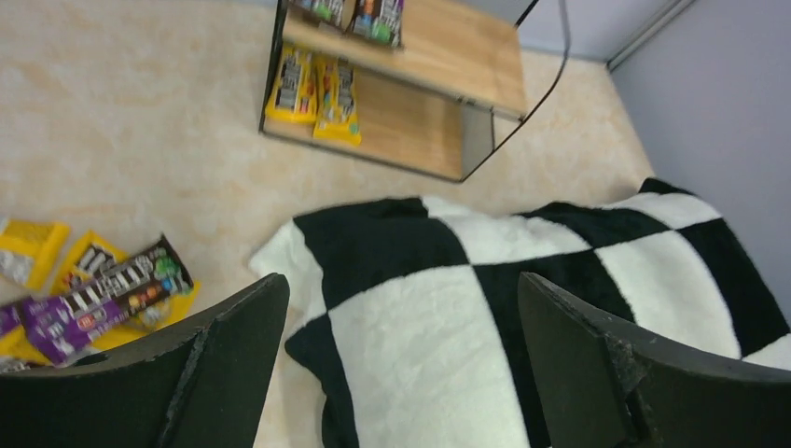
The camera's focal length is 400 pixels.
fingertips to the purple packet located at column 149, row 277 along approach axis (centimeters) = 12.3
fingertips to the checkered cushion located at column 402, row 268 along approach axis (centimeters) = 12.8
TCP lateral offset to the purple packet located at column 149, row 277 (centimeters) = left by 23.9
